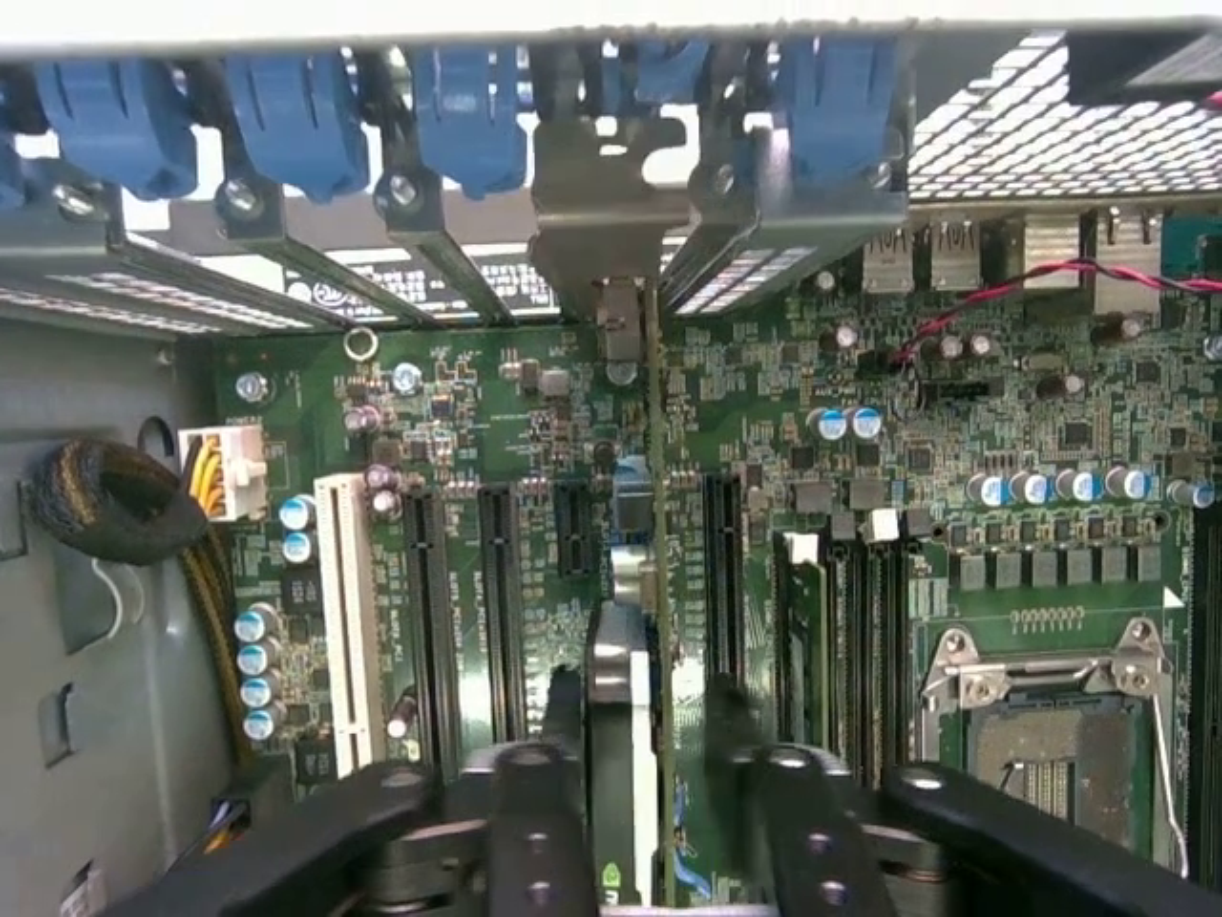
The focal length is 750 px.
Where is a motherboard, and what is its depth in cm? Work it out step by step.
Position in the image: (930, 554)
Endpoints: (253, 629), (1191, 558)
Size in pixels = √((1191 − 253)² + (629 − 558)²) = 941 px
Real size ≈ 26.7 cm
Depth = focal length × real size ÷ size in pixels = 750 × 26.7 ÷ 941 = 21.3 cm
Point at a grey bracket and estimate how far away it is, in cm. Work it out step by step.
Position in the image: (604, 220)
Endpoints: (537, 218), (688, 218)
Size in pixels = 688 − 537 = 151 px
Real size ≈ 1.9 cm
Depth = focal length × real size ÷ size in pixels = 750 × 1.9 ÷ 151 = 9.4 cm
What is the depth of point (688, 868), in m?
0.216
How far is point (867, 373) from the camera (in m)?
0.208
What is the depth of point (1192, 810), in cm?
22.4
